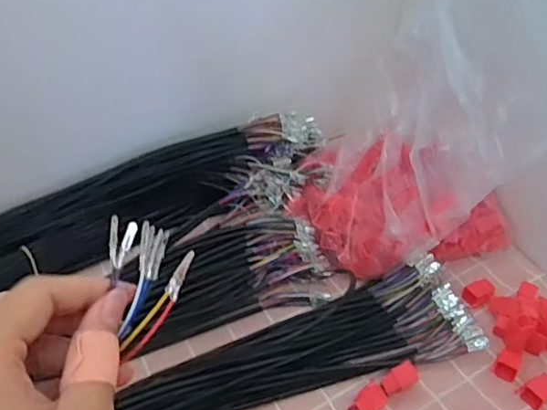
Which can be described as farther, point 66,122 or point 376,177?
point 66,122

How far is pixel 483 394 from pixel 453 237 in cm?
15.9

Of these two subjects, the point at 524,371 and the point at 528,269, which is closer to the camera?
the point at 524,371

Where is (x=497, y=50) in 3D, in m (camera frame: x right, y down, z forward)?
(0.233, -0.160, 0.525)

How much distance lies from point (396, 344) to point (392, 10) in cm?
40.7

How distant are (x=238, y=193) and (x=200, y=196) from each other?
5.0 centimetres

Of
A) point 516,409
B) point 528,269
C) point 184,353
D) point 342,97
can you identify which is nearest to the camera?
point 516,409

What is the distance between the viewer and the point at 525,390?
1.453 ft

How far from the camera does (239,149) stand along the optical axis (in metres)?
0.597

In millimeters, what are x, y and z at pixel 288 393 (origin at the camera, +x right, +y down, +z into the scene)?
(14, 157, 459)

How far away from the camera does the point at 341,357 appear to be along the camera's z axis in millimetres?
476

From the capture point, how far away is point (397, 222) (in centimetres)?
48.3

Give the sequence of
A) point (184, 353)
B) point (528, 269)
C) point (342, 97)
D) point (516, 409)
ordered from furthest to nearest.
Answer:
point (342, 97) → point (528, 269) → point (184, 353) → point (516, 409)

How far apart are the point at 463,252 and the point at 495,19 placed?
24.5 cm

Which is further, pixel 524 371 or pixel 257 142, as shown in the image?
pixel 257 142

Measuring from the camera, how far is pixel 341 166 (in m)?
0.543

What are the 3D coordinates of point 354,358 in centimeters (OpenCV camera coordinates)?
(7.4, 13.6, 47.9)

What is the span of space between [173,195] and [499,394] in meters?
0.383

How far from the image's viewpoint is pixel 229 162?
23.84 inches

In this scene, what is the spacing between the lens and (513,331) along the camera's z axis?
0.471 meters

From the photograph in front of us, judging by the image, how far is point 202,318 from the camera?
518 millimetres

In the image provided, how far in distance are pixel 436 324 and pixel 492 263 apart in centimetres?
13.2

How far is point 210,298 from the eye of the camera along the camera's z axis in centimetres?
52.2
